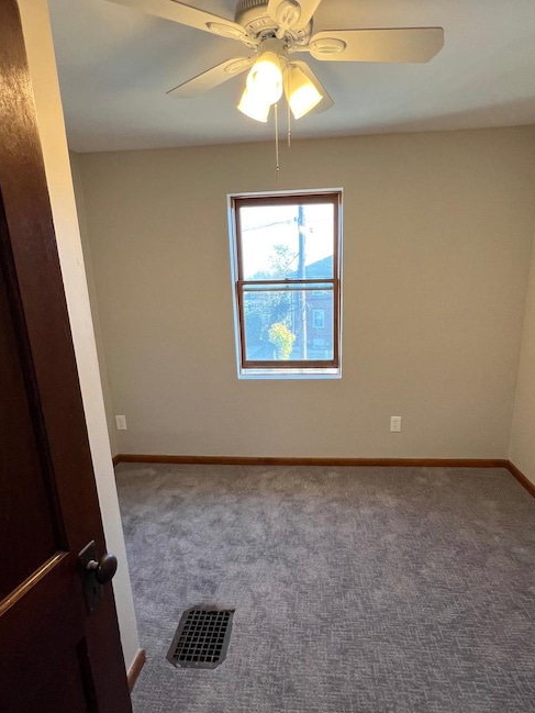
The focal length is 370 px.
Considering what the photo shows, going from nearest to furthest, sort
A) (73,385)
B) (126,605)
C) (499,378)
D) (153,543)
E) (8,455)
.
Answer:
(8,455)
(73,385)
(126,605)
(153,543)
(499,378)

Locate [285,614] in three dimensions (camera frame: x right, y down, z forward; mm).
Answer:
(87, 1192, 1672)

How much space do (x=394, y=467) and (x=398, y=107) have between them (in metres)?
2.43

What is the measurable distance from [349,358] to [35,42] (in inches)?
90.8

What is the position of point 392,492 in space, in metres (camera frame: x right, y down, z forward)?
(0.90, 0.98, 2.56)

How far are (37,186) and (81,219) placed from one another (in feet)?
8.08

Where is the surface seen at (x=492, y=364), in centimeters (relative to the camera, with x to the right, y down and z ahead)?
(168, 6, 264)

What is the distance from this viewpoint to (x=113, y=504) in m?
1.40

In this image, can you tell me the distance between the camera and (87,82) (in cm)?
179

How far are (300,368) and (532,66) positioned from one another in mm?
2160

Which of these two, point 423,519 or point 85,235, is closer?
point 423,519

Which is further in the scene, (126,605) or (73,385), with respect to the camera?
(126,605)

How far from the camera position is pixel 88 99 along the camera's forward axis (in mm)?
1953

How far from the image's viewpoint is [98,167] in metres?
2.82

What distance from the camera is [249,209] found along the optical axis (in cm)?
282

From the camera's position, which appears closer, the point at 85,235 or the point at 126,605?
the point at 126,605

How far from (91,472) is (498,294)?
8.98 feet

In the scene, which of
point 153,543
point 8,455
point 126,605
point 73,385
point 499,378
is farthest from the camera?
point 499,378

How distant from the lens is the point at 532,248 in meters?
2.45

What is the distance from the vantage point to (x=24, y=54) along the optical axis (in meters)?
0.71

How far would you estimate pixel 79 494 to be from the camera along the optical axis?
79 centimetres

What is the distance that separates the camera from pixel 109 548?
1361 millimetres

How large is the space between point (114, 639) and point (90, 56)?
203 centimetres
